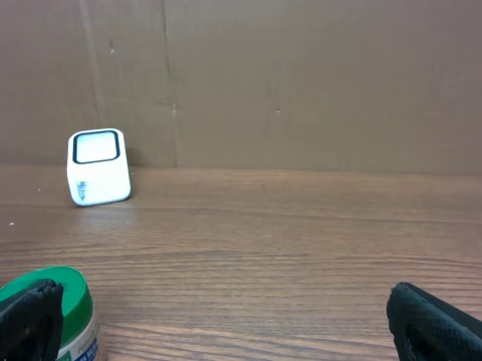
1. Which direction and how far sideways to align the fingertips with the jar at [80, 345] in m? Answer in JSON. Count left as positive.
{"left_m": 0.109}
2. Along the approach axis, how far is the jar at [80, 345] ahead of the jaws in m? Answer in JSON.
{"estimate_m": 0.088}
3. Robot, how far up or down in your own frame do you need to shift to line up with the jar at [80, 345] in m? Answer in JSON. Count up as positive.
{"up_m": -0.133}
